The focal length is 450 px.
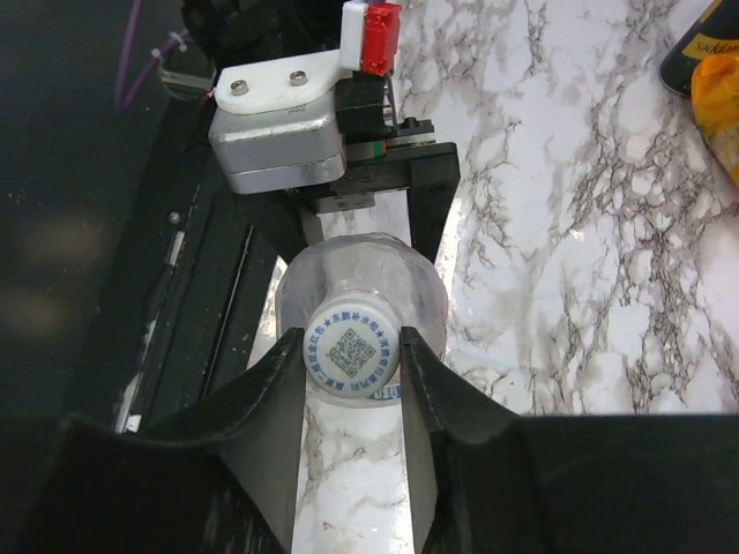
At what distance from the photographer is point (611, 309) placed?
452mm

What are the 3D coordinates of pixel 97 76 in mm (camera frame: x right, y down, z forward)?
(-312, -230, 508)

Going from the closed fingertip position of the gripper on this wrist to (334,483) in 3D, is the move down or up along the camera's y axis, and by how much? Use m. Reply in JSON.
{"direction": "down", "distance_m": 0.167}

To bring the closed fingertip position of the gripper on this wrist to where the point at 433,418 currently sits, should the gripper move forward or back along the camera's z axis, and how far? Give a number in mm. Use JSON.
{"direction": "back", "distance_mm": 71}

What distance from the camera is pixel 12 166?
48.1 centimetres

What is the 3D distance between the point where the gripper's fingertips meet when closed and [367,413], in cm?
29.9

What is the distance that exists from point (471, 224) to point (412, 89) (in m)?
0.17

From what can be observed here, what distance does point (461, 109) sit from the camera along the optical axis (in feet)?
1.65

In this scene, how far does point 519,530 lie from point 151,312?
1.531ft

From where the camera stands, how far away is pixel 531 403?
1.414 feet

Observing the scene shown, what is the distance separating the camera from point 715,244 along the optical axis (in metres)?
0.47

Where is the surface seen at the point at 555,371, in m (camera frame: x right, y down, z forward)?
(0.178, 0.089, 0.438)

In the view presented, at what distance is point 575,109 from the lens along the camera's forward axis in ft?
1.65

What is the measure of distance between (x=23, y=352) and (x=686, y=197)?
2.283 ft

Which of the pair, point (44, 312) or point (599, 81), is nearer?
point (44, 312)

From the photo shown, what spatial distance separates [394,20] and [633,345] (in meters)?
0.42

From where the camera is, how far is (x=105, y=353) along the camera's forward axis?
43.6 cm

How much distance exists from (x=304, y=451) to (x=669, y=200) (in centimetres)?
45.6

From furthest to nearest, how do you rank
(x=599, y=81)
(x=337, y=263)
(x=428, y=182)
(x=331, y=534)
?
(x=599, y=81) → (x=331, y=534) → (x=428, y=182) → (x=337, y=263)

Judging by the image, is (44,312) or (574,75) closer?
(44,312)

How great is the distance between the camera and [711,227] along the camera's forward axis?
472mm

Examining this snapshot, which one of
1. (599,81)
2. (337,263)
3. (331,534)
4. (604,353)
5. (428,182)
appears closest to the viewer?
(337,263)

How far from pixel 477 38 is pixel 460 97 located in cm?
8.3

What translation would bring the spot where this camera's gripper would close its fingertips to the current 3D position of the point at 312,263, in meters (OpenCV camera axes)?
(-0.017, -0.026, 0.025)

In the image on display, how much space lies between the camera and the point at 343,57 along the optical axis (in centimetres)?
14.1

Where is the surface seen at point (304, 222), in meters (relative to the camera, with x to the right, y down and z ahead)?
(-0.035, -0.030, 0.236)

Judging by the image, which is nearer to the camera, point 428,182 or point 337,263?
point 337,263
